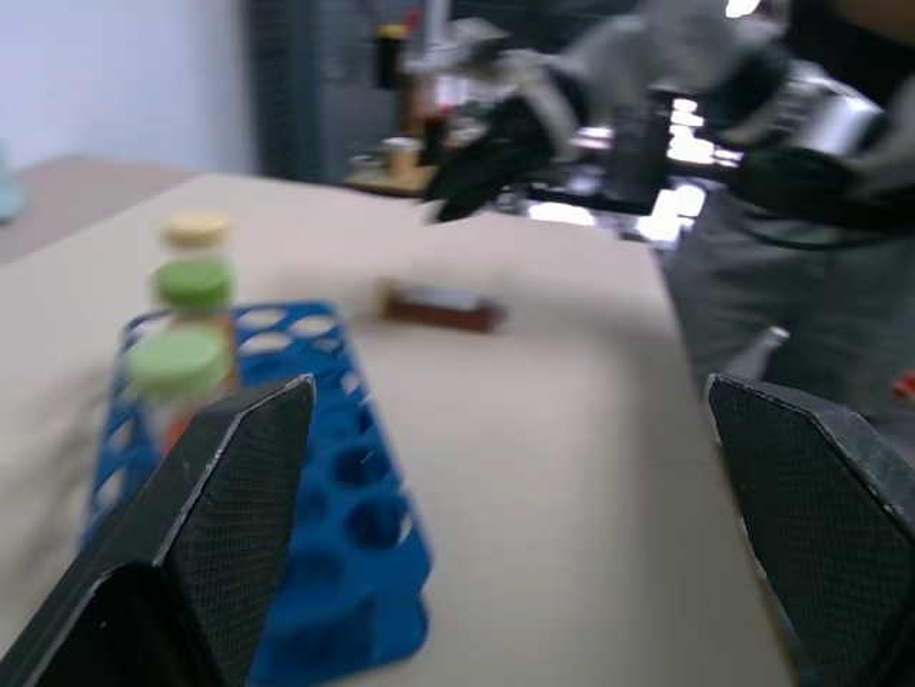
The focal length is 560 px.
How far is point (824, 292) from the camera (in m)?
0.88
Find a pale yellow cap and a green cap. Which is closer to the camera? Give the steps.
Pale yellow cap: pixel (189, 229), depth: about 29.5 cm
Green cap: pixel (182, 361), depth: about 19.4 cm
Depths: 19.4 < 29.5
Closer: green cap
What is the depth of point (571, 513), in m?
0.30
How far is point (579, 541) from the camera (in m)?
0.28
